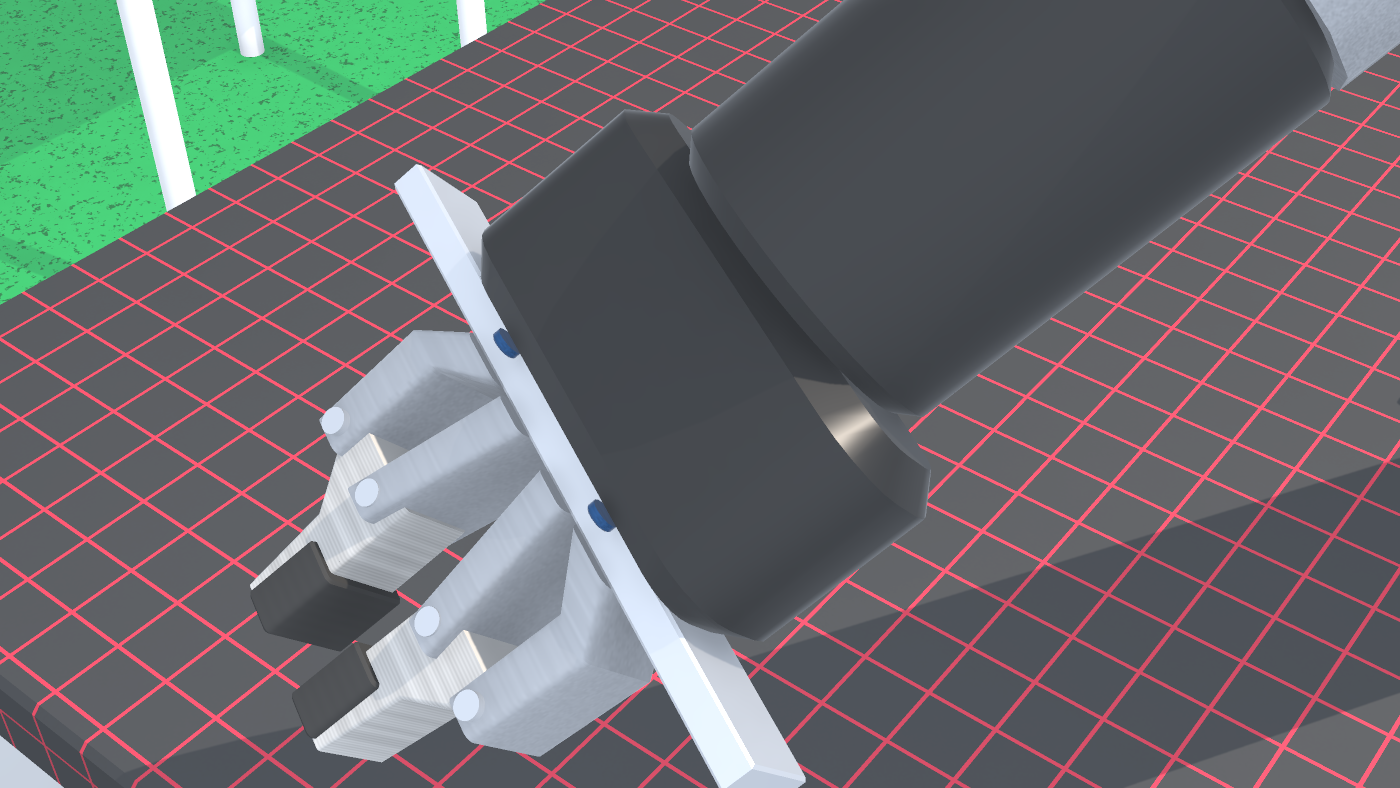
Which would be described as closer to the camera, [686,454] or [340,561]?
[686,454]

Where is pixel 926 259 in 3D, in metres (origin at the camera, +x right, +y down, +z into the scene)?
(0.030, -0.018, 0.229)

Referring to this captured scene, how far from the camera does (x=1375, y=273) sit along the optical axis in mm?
528

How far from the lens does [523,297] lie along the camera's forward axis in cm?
26.1

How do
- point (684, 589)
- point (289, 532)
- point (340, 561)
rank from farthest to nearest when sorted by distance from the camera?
point (289, 532)
point (340, 561)
point (684, 589)

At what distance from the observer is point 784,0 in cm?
66.2

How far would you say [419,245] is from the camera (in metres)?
0.540

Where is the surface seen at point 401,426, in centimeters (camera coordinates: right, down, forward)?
(-4.8, 0.5, 28.0)

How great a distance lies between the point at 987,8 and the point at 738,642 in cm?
22.1

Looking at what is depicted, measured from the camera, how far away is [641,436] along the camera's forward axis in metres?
0.244

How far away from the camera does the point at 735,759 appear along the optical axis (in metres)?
0.231

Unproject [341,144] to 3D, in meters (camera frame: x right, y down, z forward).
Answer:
(-0.120, -0.084, 0.585)

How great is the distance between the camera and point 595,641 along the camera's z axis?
246mm

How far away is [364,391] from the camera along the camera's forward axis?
278 mm

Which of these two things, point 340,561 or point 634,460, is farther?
point 340,561

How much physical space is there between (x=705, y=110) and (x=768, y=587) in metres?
0.384

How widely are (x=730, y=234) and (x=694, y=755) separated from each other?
0.184 m

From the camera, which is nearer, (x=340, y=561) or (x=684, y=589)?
(x=684, y=589)

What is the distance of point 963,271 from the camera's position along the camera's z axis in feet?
0.755

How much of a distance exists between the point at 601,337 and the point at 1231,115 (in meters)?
0.092

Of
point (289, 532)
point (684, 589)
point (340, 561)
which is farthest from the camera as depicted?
point (289, 532)

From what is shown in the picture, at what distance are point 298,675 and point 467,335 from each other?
16.6 centimetres

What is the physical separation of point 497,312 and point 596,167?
0.027 metres
